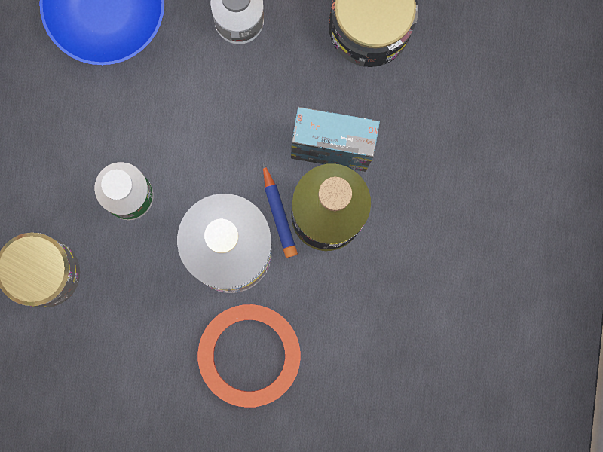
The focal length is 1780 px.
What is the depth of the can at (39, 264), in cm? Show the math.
True span ≈ 7.3 cm
Endpoints: (39, 233), (39, 306)
Span in the image = 306 - 233 = 73 px
Distance from the camera = focal length * true span / span in the image = 1780 * 7.3 / 73 = 178.0 cm
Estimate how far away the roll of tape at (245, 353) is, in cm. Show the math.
True span ≈ 10.7 cm
Endpoints: (200, 339), (297, 371)
Span in the image = sqrt((297 - 200)^2 + (371 - 339)^2) = 102 px
Distance from the camera = focal length * true span / span in the image = 1780 * 10.7 / 102 = 186.7 cm
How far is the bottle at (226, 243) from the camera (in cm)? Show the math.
True span ≈ 8.7 cm
Endpoints: (177, 243), (270, 243)
Span in the image = 270 - 177 = 93 px
Distance from the camera = focal length * true span / span in the image = 1780 * 8.7 / 93 = 166.5 cm
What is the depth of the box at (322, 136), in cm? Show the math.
True span ≈ 8.1 cm
Endpoints: (293, 132), (375, 146)
Span in the image = sqrt((375 - 293)^2 + (146 - 132)^2) = 83 px
Distance from the camera = focal length * true span / span in the image = 1780 * 8.1 / 83 = 173.7 cm
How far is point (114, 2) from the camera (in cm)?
191.6
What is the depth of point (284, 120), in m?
1.91
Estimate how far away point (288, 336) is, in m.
1.88
